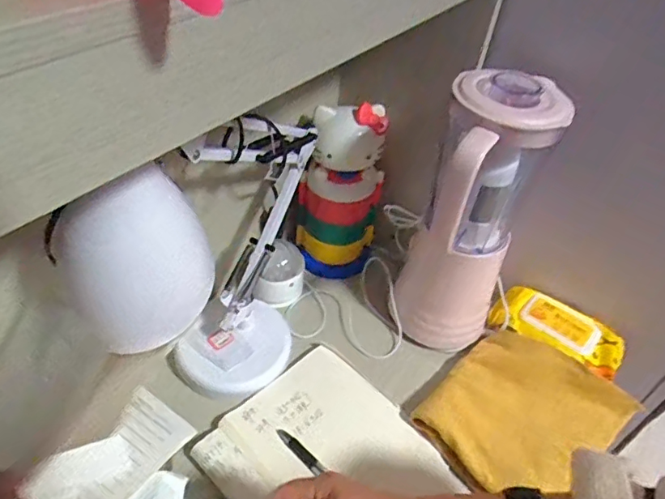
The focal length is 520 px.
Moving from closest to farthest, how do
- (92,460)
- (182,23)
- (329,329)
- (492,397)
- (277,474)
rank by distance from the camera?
1. (182,23)
2. (92,460)
3. (277,474)
4. (492,397)
5. (329,329)

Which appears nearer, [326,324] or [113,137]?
[113,137]

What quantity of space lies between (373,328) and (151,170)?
451mm

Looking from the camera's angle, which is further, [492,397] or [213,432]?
[492,397]

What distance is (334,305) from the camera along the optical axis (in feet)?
2.461

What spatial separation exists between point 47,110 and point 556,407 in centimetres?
63.7

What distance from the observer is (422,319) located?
2.274 ft

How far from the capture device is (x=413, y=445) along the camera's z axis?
0.598 metres

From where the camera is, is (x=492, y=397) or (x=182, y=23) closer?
(x=182, y=23)

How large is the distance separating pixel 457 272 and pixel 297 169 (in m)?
0.234

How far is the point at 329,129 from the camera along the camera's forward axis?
0.665m

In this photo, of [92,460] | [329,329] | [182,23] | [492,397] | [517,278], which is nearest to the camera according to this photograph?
[182,23]

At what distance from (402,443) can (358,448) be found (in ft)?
0.169

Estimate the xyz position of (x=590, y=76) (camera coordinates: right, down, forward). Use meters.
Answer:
(0.283, -0.190, 0.574)

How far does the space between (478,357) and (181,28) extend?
56.6 centimetres

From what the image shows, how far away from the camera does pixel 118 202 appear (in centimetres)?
35.0

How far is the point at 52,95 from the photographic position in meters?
0.196

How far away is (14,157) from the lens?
0.196m

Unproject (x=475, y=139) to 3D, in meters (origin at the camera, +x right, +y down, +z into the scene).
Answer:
(0.139, -0.106, 0.504)

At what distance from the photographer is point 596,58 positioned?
536 millimetres

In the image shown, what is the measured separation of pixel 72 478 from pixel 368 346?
389 millimetres

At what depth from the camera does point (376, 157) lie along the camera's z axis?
27.23 inches

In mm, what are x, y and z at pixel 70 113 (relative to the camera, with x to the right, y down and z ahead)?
(-104, -54, 207)
